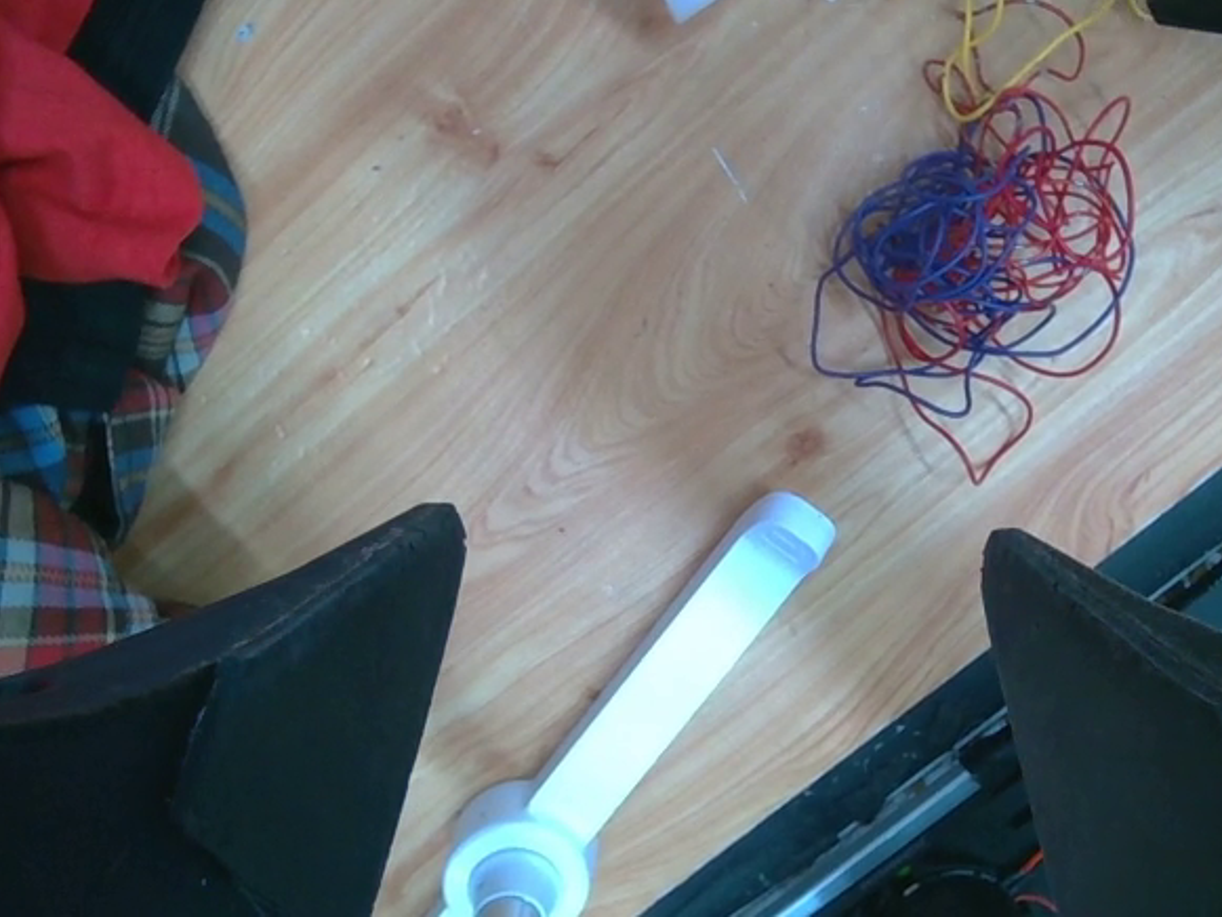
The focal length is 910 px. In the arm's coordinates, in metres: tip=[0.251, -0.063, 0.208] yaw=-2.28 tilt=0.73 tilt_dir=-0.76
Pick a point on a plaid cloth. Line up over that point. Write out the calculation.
Plaid cloth: pixel (9, 600)
Spot straight below the gripper: (706, 397)
Error right in the image ≈ -0.200 m
Error up in the image ≈ -0.050 m
Image right, in the arm's axes = (cos(yaw), sin(yaw)) = (cos(-2.28), sin(-2.28)) = (-0.651, -0.759)
Image up, in the arm's axes = (-sin(yaw), cos(yaw)) = (0.759, -0.651)
Move = error right × image right + error up × image up = -0.200 × (-0.651, -0.759) + (-0.050) × (0.759, -0.651) = (0.092, 0.184) m
Target = tip + move = (0.251, -0.063) + (0.092, 0.184) = (0.343, 0.121) m
Distance to move = √(0.092² + 0.184²) = 0.206 m
Lined up to begin with (within 0.02 m)? 0.206 ≥ 0.02, so no
